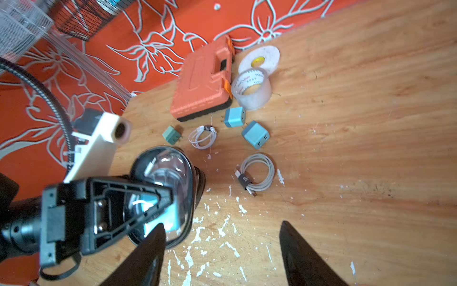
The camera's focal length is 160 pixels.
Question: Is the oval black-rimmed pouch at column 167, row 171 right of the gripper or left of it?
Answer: left

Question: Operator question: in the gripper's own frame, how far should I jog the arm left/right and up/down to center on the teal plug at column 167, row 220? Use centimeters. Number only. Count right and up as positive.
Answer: (-6.0, -6.0)

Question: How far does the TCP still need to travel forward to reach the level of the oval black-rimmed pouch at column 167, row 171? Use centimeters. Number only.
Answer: 9.2

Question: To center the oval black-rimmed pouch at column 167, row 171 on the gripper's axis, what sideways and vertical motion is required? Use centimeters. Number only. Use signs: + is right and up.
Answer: (-6.8, -2.9)

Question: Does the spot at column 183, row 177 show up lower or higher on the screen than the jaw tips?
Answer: higher

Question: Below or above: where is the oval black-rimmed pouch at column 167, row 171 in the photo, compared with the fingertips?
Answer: above

